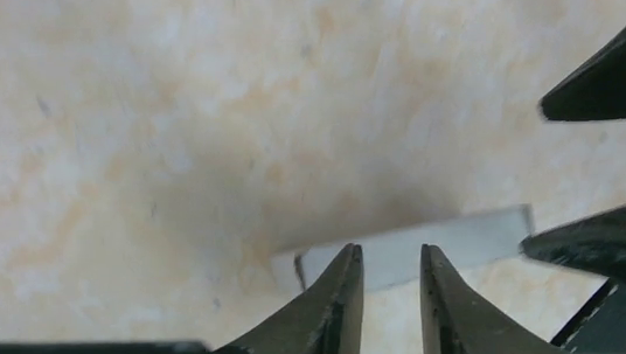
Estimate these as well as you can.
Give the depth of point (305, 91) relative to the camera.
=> Approximately 0.33 m.
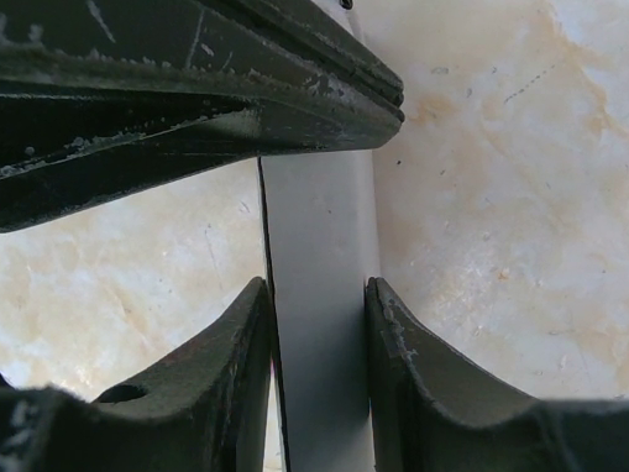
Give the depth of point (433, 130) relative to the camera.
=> Approximately 0.20 m.
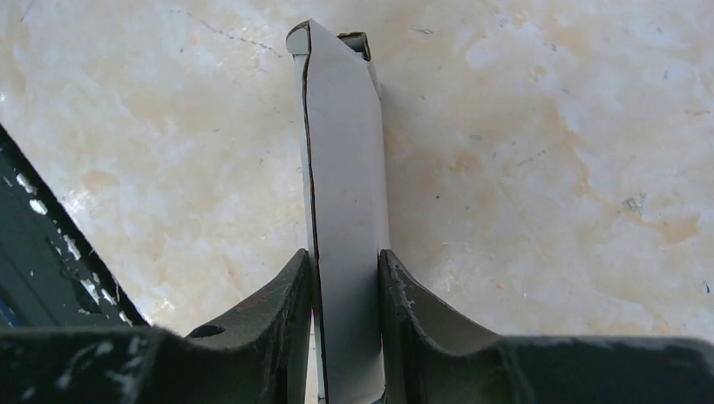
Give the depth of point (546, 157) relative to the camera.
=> Approximately 0.19 m.
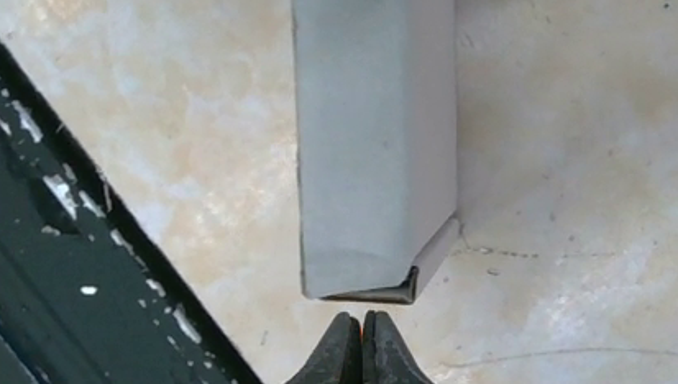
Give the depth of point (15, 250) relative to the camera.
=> Approximately 0.27 m.
